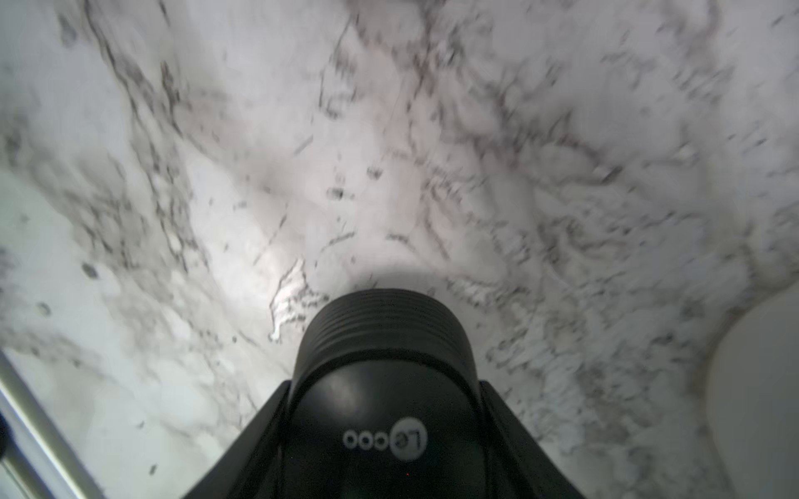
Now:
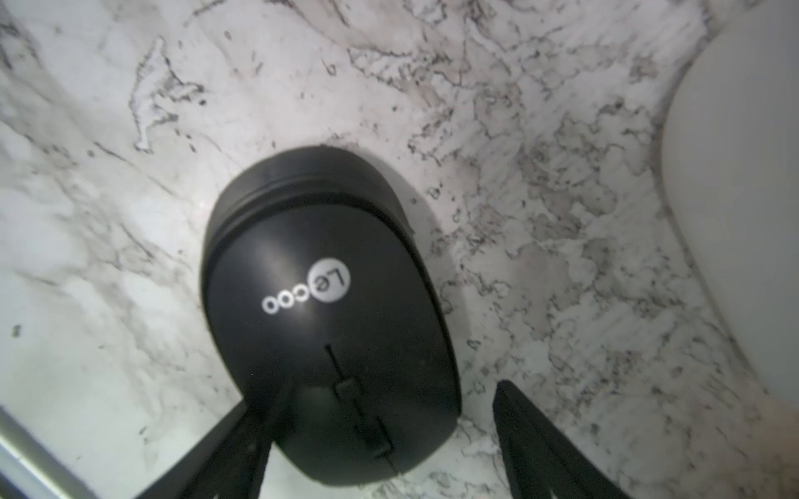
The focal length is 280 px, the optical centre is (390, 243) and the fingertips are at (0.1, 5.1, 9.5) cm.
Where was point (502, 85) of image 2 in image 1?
[570, 314]
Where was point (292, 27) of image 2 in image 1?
[404, 257]
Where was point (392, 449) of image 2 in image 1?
out of view
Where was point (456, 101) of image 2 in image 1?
[530, 324]
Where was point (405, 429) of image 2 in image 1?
out of view
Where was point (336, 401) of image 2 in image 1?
out of view
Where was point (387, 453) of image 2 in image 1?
out of view
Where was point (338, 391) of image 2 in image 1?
out of view
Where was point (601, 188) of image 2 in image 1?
[649, 404]
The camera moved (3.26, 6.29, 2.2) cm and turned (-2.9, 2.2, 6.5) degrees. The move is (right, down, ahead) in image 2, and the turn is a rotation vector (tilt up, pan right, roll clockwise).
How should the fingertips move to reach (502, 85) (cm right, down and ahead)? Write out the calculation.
Match in image 1: (570, 314)
Lens distortion: small, but non-square pixels can throw off triangulation
Depth ≈ 9.5 cm
Right of the camera ≈ 3.8 cm
Down from the camera ≈ -5.0 cm
Offset = (right, down, depth) - fingertips = (3.8, -5.0, 9.5) - (0.1, 5.1, 9.5) = (3.7, -10.1, 0.0) cm
Between the fingers? no
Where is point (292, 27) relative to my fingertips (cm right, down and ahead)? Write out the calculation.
Match in image 1: (404, 257)
Lens distortion: small
With the camera's turn undone = (404, 257) rotated by (2.9, -2.2, -6.5) degrees = (394, 242)
Shift in y = 242 - 27 = 215 px
Pixels from centre = 242 - 243 = -1 px
Depth = (focal length * move down - pixels from centre * move ahead) / shift = (280 * 6.29 - (-1) * 2.2) / 215 = (1761.2 - (-2.2)) / 215 = 1763.4 / 215 = 8.2 cm
Right of the camera ≈ -2.9 cm
Down from the camera ≈ -5.9 cm
Offset = (right, down, depth) - fingertips = (-2.9, -5.9, 8.2) - (0.1, 5.1, 9.5) = (-3.0, -11.0, -1.3) cm
Between the fingers? no
